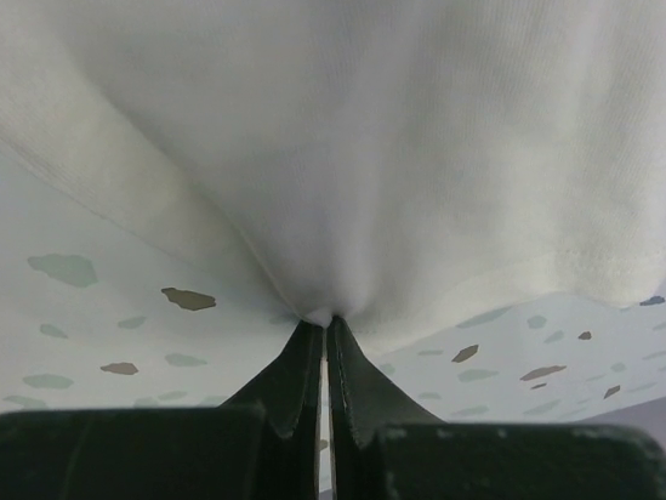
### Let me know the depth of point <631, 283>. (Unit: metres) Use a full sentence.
In camera coordinates, point <631, 283> has a depth of 0.146m.

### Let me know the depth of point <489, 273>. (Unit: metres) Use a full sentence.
In camera coordinates, point <489, 273> has a depth of 0.142m.

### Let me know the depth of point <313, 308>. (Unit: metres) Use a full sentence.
In camera coordinates, point <313, 308> has a depth of 0.139m.

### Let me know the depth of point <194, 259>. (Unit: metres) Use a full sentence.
In camera coordinates, point <194, 259> has a depth of 0.117m.

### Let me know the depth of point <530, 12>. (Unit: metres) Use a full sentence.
In camera coordinates, point <530, 12> has a depth of 0.081m.

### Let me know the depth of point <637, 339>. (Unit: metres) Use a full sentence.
In camera coordinates, point <637, 339> has a depth of 0.206m.

